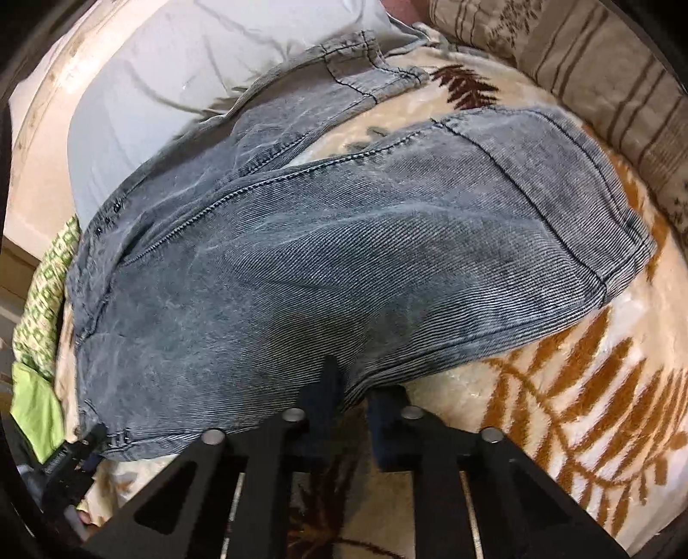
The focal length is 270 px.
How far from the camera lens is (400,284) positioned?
0.119 metres

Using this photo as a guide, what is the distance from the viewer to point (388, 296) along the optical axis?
121 mm

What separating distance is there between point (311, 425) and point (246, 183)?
0.173 metres

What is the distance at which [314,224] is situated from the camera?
0.477 feet

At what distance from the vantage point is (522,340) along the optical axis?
9.0 centimetres

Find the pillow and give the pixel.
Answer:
(181, 69)

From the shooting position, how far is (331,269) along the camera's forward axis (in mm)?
133

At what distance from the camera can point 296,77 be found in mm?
239

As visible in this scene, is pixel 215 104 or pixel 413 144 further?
pixel 215 104

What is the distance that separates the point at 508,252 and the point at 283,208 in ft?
0.441

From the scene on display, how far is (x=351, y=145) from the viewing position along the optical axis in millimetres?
190

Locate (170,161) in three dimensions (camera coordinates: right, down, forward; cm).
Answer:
(-24.6, -18.4, 27.0)

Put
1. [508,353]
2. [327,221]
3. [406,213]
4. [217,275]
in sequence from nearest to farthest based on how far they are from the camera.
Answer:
[508,353]
[406,213]
[327,221]
[217,275]

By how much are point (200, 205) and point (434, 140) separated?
0.630ft

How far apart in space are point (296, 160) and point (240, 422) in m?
0.208

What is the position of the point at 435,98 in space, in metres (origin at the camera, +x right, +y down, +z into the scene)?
(0.078, -0.177, 0.180)

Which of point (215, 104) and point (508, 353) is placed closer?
point (508, 353)

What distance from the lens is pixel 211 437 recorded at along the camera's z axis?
0.220ft
